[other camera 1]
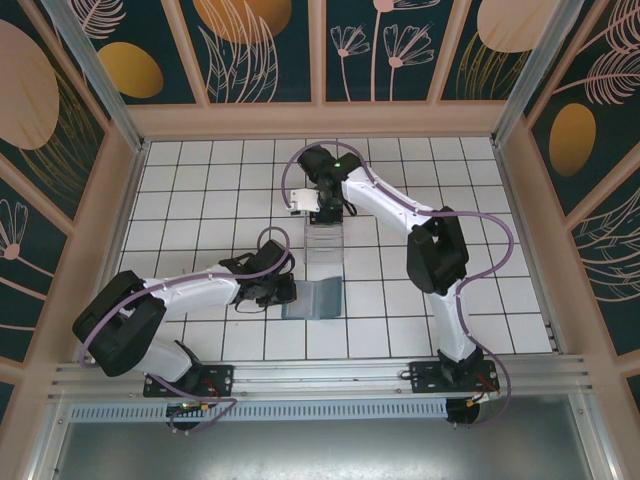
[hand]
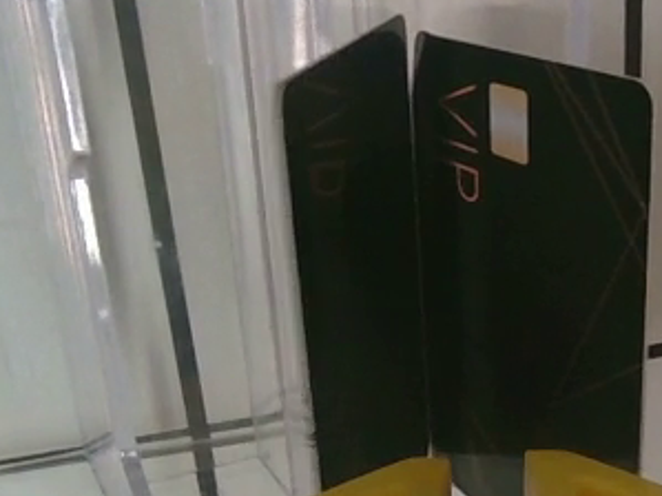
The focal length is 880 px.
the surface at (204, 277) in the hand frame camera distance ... 18.5 centimetres.
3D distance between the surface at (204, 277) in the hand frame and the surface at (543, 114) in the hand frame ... 10.4 centimetres.
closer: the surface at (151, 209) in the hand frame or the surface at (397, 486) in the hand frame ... The surface at (397, 486) in the hand frame.
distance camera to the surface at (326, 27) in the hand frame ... 16.6 centimetres.
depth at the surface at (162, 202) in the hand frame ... 17.8 centimetres.
